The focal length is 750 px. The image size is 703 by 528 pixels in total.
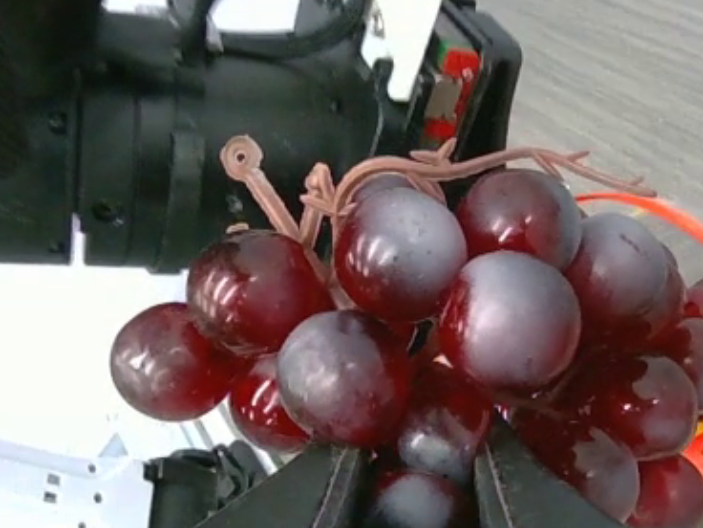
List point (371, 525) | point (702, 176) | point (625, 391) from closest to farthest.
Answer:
point (371, 525)
point (625, 391)
point (702, 176)

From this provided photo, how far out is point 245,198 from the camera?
174 mm

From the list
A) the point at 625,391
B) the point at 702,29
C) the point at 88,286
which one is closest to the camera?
the point at 625,391

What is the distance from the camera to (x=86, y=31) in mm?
146

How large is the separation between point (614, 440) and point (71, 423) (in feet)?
2.592

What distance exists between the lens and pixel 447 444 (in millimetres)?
115

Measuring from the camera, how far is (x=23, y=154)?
0.151 metres

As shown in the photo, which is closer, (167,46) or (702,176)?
(167,46)

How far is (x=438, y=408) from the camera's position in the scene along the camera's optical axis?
0.118 meters

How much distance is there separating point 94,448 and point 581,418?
75.3 centimetres

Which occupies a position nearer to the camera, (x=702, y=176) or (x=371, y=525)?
(x=371, y=525)

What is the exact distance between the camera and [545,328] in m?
0.118

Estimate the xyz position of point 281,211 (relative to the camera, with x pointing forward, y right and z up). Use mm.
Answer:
(163, -14, 11)

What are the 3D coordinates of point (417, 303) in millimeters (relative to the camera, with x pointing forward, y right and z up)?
(127, 11, -7)

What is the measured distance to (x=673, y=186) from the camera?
0.495m

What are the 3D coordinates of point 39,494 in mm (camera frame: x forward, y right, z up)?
(428, -174, -130)

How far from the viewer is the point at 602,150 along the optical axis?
1.792ft

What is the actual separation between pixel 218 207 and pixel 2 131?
0.155 feet

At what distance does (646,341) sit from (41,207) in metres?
0.127

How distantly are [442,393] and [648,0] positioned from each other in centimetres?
55.4

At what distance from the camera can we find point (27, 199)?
0.161 meters

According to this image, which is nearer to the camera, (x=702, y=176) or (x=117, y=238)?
(x=117, y=238)
